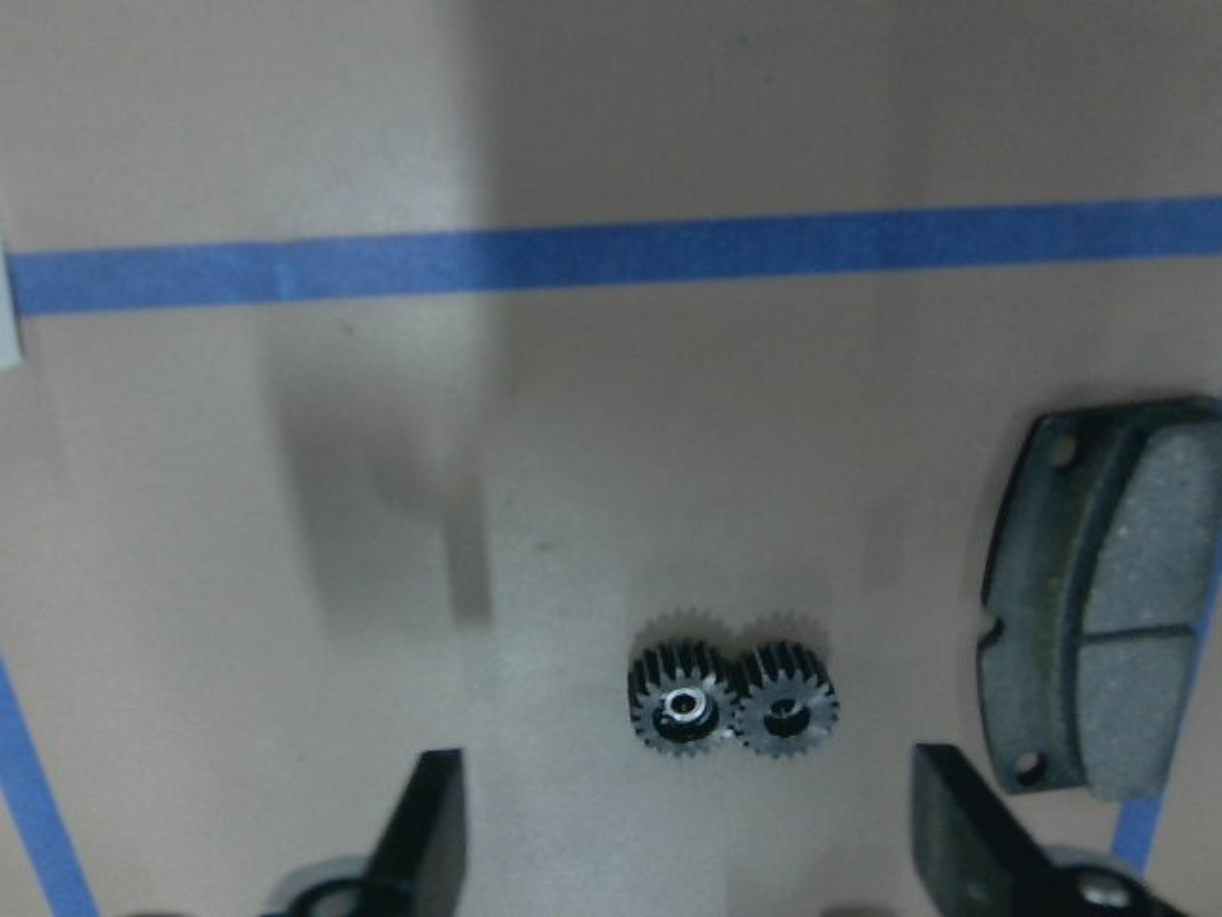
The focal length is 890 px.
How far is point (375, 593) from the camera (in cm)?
17.0
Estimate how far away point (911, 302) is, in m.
0.15
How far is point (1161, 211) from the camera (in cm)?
15.1
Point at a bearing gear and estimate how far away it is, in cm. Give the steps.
Position in the image: (682, 728)
Endpoints: (682, 640), (682, 753)
Apparent size = 753 - 640 = 113 px
Actual size ~ 2.2 cm
Distance from the camera = focal length * actual size / apparent size = 890 * 2.2 / 113 = 17.3 cm
